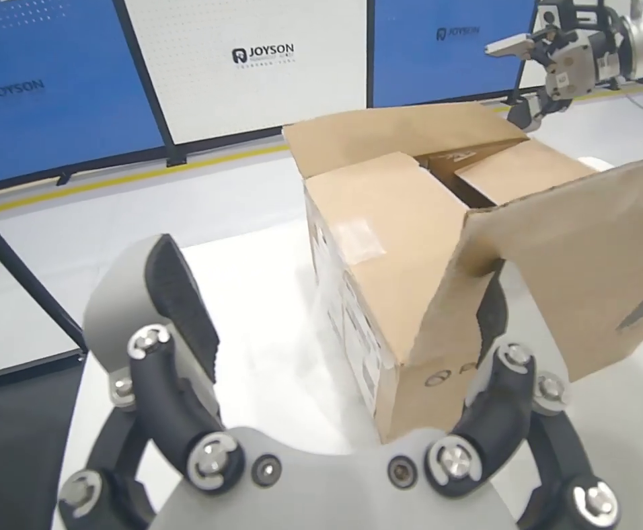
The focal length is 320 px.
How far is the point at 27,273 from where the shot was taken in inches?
21.48

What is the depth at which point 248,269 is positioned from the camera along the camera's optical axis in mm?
493

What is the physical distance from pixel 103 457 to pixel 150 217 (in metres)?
2.113

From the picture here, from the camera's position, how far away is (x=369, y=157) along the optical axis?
1.164ft

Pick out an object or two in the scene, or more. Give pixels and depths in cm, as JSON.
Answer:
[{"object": "grey metal plate", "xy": [327, 514], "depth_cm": 5.4}]

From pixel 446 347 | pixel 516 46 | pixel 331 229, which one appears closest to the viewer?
pixel 446 347

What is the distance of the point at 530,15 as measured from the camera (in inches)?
97.03

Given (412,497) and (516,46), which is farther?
(516,46)

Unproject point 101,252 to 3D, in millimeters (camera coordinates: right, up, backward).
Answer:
(-1160, 63, -1692)

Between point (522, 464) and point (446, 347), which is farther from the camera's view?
point (522, 464)

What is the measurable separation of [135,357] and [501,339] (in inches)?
3.66

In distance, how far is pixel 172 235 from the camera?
1.779m

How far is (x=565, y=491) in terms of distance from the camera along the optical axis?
6.3 centimetres

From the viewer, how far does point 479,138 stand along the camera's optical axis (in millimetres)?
378

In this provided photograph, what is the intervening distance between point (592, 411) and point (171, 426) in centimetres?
39.6

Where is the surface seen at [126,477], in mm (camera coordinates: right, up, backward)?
(-45, -49, -75)

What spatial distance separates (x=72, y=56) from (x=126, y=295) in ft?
8.573

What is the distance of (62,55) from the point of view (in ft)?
5.944
